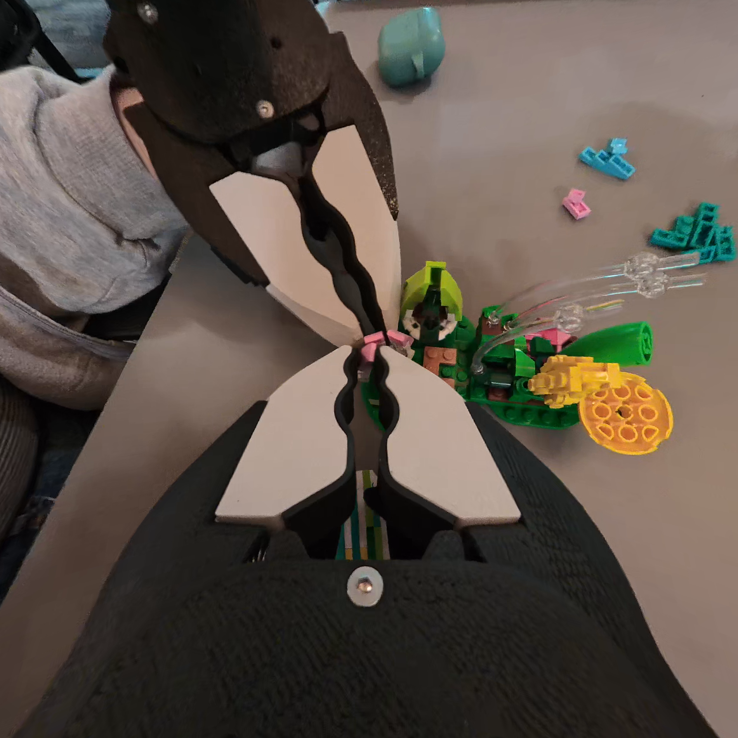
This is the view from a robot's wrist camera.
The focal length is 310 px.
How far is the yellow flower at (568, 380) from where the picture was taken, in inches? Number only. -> 4.3
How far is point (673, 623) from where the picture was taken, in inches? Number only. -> 4.8
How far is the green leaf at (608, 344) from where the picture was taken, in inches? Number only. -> 4.4
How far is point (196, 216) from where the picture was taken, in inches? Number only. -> 4.6
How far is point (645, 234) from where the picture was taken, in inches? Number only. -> 7.2
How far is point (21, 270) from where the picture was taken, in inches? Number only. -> 7.8
